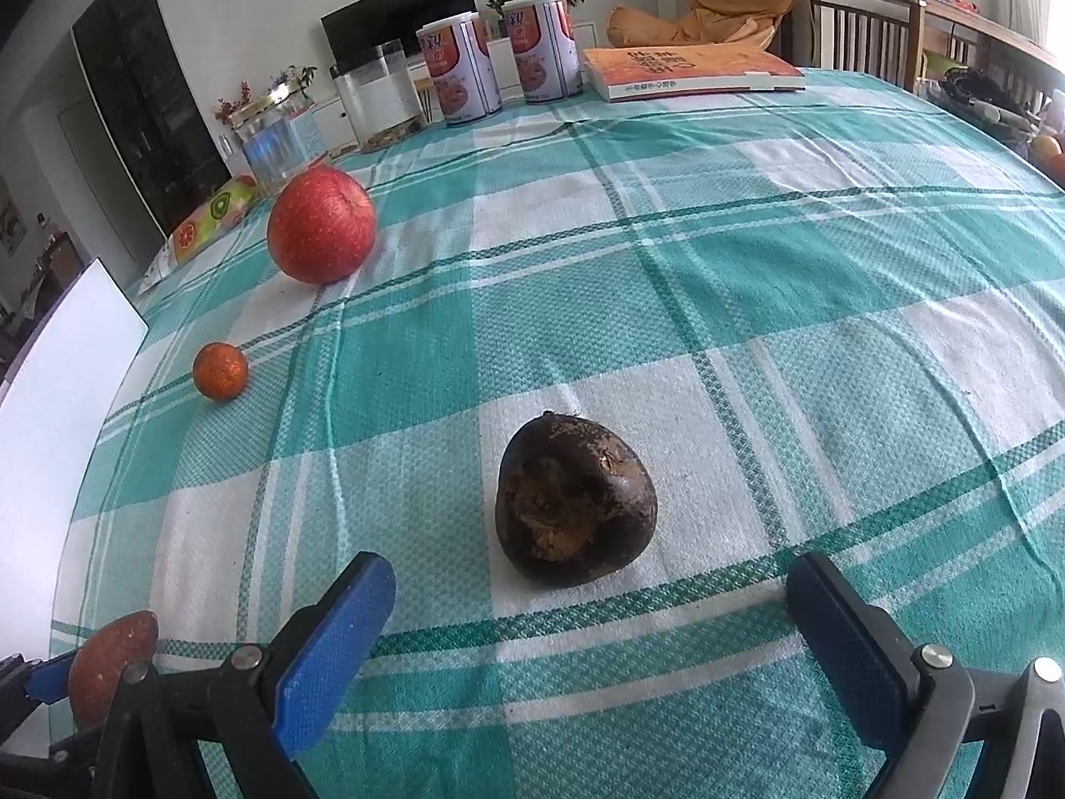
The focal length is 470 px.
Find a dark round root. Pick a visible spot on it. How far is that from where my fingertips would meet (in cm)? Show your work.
Where the fingertips would meet: at (592, 550), depth ≈ 12.9 cm
Dark round root: at (573, 498), depth ≈ 10.6 cm
Forward = object depth − fingertip depth = 10.6 − 12.9 = -2.3 cm
Right of the fingertips ≈ -0.4 cm
Down from the fingertips ≈ -1.9 cm
Total distance = √(forward² + right² + down²) = √((-2.3)² + (-0.4)² + (-1.9)²) = 3.0 cm
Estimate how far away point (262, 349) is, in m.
0.213
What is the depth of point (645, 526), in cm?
10.7
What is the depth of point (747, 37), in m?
1.154
